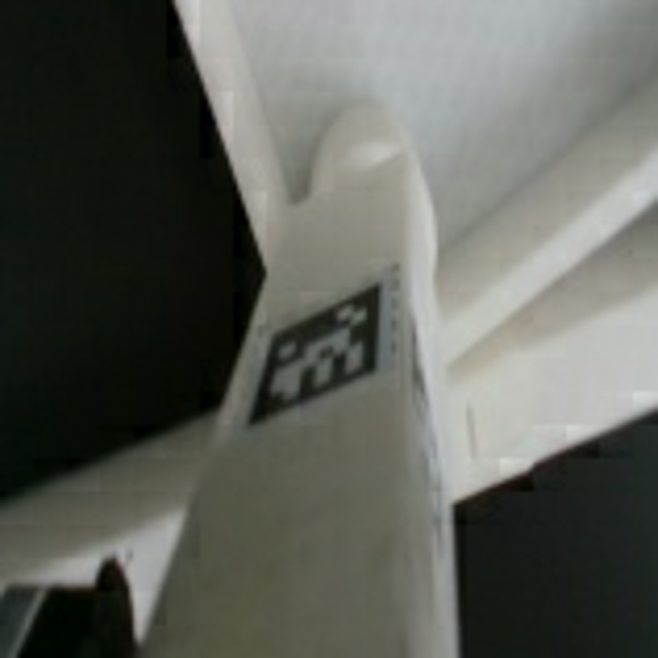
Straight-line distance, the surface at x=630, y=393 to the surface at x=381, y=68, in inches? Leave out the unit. 3.4
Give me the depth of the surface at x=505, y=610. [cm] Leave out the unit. 23.0
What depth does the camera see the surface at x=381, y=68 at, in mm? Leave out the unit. 182
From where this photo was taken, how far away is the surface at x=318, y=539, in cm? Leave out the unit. 8.3
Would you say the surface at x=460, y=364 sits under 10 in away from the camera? Yes.
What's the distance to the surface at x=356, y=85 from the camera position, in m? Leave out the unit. 0.184
